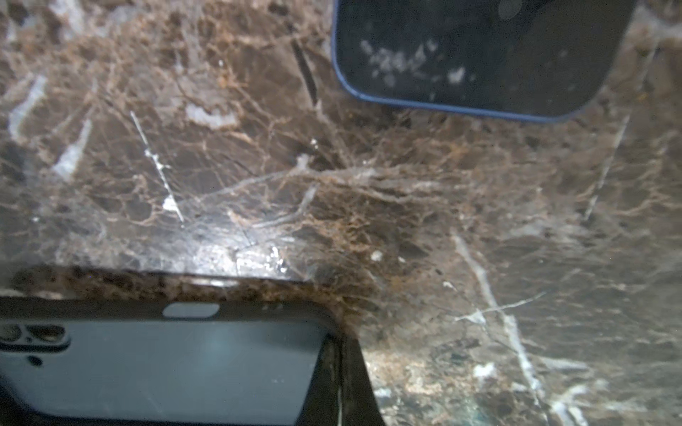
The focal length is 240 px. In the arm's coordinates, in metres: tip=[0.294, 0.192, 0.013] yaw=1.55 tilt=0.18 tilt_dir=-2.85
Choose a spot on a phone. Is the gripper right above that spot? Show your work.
Phone: pixel (515, 59)
Where the gripper would land: (338, 341)
Gap right in the picture ≈ 0.046 m
Gap up in the picture ≈ 0.092 m
Picture right, in the arm's axes = (cos(yaw), sin(yaw)) = (cos(1.55), sin(1.55)) = (0.021, 1.000)
Picture up, in the arm's axes = (-sin(yaw), cos(yaw)) = (-1.000, 0.021)
Move = gap right × picture right + gap up × picture up = 0.046 × (0.021, 1.000) + 0.092 × (-1.000, 0.021) = (-0.091, 0.048) m
Target = tip + move = (0.294, 0.192) + (-0.091, 0.048) = (0.203, 0.240) m
Length of the move = √((-0.091)² + 0.048²) = 0.103 m
Lined up (within 0.02 m)? 0.103 ≥ 0.02, so no
